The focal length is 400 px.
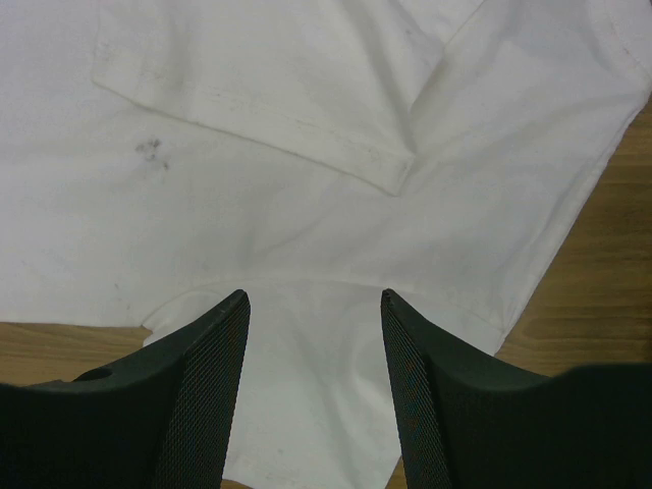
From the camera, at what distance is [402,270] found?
0.24m

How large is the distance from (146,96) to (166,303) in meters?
0.12

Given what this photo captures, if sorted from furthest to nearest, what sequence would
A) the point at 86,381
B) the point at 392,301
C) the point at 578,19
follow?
the point at 578,19, the point at 392,301, the point at 86,381

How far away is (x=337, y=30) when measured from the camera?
0.21m

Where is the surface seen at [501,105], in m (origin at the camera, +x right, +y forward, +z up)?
(0.094, 0.217, 0.077)

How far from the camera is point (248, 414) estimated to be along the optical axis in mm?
258

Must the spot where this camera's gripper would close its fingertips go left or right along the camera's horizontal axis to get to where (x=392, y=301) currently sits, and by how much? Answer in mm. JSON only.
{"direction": "right", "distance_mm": 27}

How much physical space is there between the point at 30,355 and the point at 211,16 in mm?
235

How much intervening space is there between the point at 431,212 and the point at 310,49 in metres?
0.11

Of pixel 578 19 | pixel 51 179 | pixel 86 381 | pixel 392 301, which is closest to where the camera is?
pixel 86 381

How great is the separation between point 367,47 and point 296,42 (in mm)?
37

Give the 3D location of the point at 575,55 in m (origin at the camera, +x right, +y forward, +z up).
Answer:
(0.131, 0.211, 0.102)

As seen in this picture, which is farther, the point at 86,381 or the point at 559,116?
the point at 559,116

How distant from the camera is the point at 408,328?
0.343 feet

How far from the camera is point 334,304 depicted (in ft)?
0.79

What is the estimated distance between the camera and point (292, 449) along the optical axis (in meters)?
0.26

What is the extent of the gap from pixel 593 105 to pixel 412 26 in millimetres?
108

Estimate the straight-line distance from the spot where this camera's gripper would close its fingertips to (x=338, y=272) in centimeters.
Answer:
9.0

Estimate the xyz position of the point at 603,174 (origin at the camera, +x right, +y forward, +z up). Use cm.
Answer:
(15.5, 22.3, 4.0)

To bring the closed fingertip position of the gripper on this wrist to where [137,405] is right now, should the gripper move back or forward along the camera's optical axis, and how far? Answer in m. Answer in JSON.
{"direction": "back", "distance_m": 0.085}

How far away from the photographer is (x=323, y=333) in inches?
9.67

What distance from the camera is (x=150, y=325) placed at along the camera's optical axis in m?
0.25

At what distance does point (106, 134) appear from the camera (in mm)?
222

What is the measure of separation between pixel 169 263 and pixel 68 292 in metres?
0.07

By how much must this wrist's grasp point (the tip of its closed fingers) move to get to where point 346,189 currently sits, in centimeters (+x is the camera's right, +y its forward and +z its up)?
(1.6, 7.9, 5.2)

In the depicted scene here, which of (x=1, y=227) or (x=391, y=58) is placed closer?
(x=391, y=58)

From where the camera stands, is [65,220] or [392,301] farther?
[65,220]
